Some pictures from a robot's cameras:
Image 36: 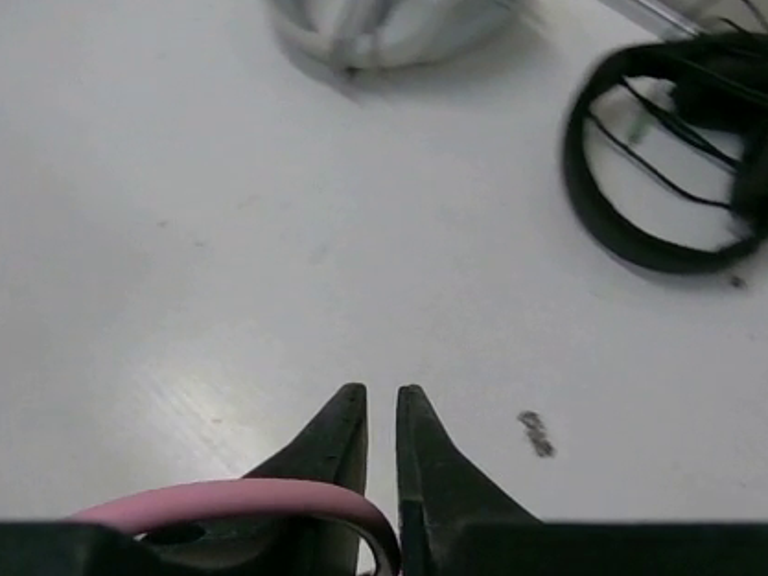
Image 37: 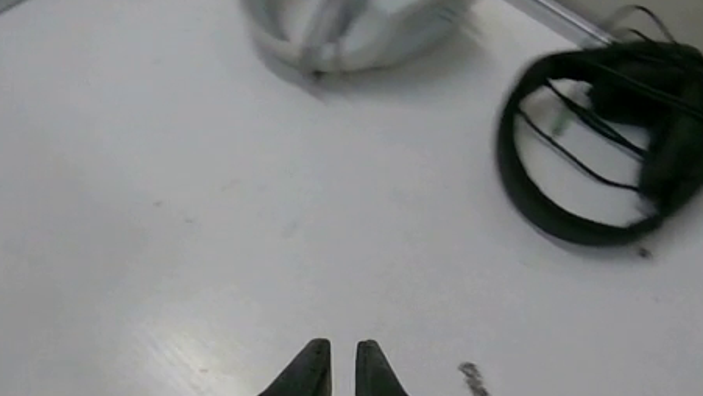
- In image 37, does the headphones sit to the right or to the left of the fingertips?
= right
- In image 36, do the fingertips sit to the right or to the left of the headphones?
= left
